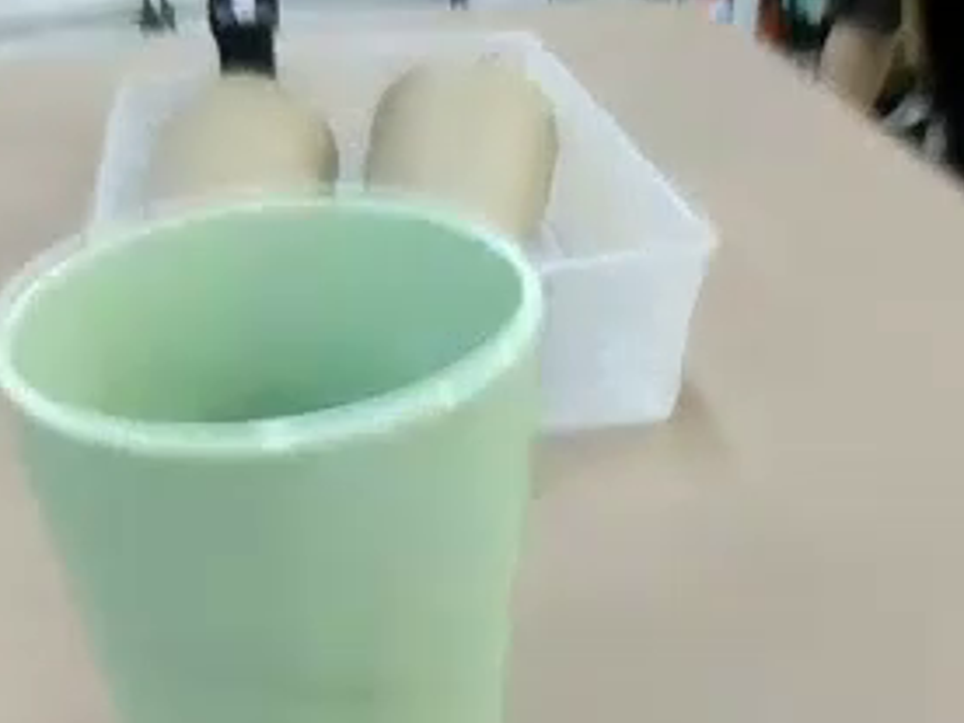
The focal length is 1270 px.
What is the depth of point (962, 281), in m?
0.55
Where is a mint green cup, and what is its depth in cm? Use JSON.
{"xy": [176, 340], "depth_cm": 22.6}
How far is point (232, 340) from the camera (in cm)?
23.1
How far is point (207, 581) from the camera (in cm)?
17.3
